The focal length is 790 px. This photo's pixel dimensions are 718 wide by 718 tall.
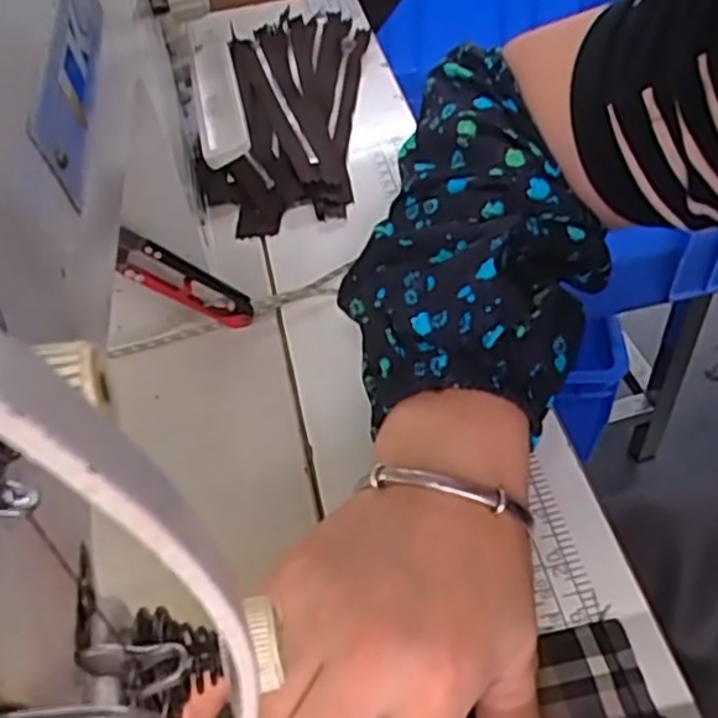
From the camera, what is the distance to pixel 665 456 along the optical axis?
118.6cm

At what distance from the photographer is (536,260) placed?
0.347 meters

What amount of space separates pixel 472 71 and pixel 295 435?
0.639 ft

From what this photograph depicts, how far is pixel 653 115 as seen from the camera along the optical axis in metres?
0.321

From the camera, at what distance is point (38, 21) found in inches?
8.01

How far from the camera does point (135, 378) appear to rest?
38.5cm

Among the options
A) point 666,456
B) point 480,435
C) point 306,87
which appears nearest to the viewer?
point 480,435

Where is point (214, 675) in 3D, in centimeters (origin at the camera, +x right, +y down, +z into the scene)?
(-3.1, 6.8, 16.9)

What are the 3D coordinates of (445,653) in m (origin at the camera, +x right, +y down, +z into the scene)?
(0.026, 0.087, 0.233)

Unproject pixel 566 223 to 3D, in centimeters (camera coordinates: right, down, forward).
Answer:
(9.0, -5.9, 34.9)

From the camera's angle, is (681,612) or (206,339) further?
(681,612)

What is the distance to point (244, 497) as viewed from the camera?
1.119 feet

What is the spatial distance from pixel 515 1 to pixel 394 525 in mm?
943

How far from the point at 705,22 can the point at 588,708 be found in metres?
0.248

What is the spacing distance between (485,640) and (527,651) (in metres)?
0.025

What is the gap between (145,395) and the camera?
379 mm

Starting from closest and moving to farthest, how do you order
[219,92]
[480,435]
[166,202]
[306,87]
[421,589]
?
[421,589] → [480,435] → [166,202] → [219,92] → [306,87]

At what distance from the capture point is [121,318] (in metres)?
0.392

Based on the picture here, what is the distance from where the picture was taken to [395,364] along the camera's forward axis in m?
0.312

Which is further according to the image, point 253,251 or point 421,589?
point 253,251

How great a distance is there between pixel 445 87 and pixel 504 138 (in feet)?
0.188

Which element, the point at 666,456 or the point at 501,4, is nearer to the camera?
the point at 501,4

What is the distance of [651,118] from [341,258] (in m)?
0.177
